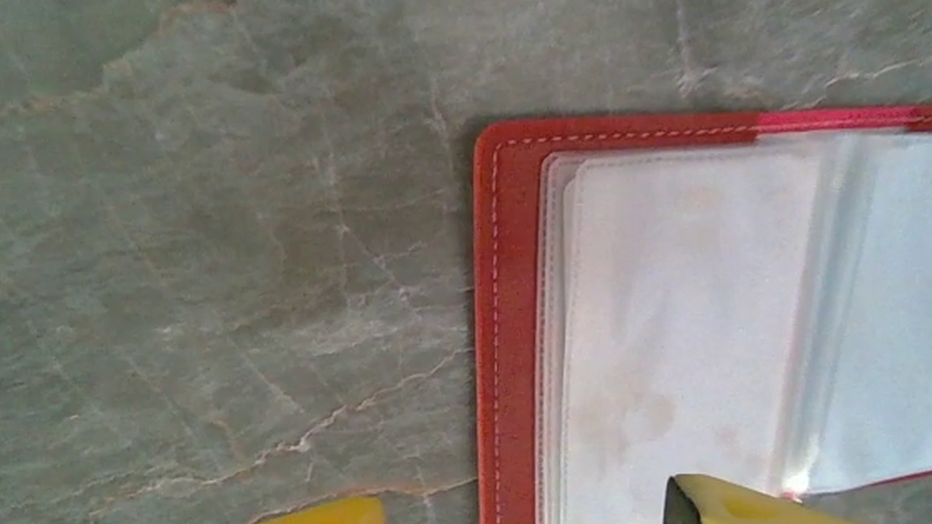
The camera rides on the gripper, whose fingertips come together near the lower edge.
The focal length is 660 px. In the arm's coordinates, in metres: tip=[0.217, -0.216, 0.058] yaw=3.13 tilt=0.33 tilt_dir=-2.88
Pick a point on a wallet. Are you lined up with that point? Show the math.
Wallet: pixel (799, 302)
Spot straight below the gripper: (451, 353)
Error right in the picture ≈ 0.078 m
Error up in the picture ≈ 0.005 m
Picture right, in the arm's axes = (cos(yaw), sin(yaw)) = (cos(3.13), sin(3.13)) = (-1.000, 0.012)
Picture up, in the arm's axes = (-sin(yaw), cos(yaw)) = (-0.012, -1.000)
Move = error right × picture right + error up × picture up = 0.078 × (-1.000, 0.012) + 0.005 × (-0.012, -1.000) = (-0.078, -0.004) m
Target = tip + move = (0.217, -0.216) + (-0.078, -0.004) = (0.139, -0.220) m
Distance to move = √((-0.078)² + (-0.004)²) = 0.078 m
Lined up (within 0.02 m)? 0.078 ≥ 0.02, so no
